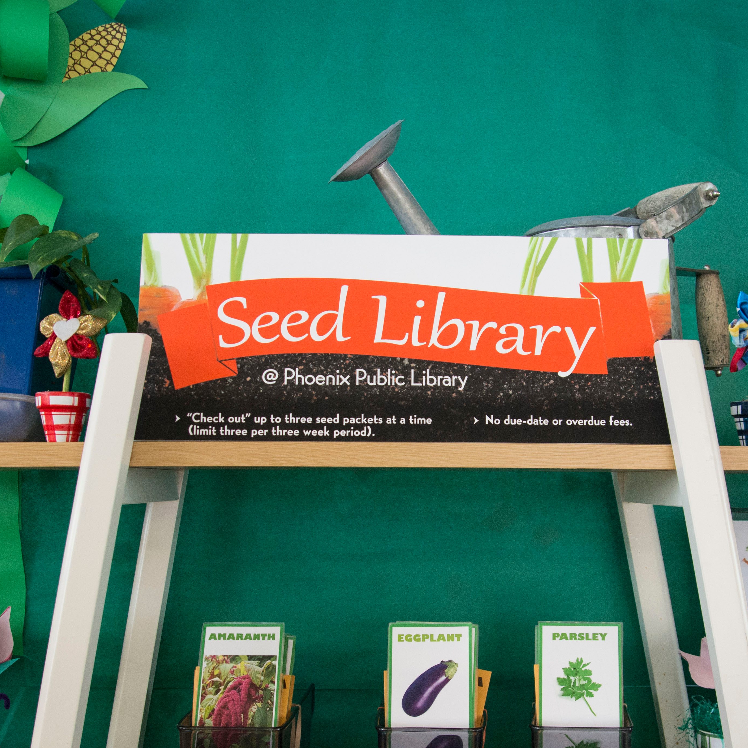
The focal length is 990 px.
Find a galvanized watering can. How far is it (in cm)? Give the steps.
Pixel: (609, 226)
Opposite edges: (353, 157), (721, 281)
Apparent span = √((721 - 353)² + (281 - 157)²) = 388 px
Real span ≈ 44.9 cm
Distance = focal length × real span / apparent span = 990 × 44.9 / 388 = 114.6 cm
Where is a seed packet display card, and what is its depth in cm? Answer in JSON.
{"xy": [431, 715], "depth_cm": 106.0}
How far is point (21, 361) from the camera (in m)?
1.15
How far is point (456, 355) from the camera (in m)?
1.05
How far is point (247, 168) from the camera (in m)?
1.40
